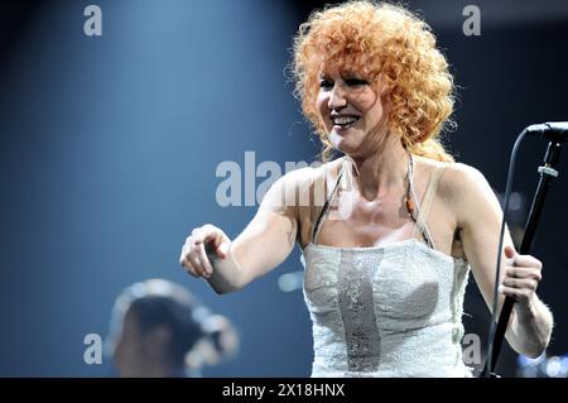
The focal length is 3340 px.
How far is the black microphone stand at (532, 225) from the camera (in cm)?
554.0
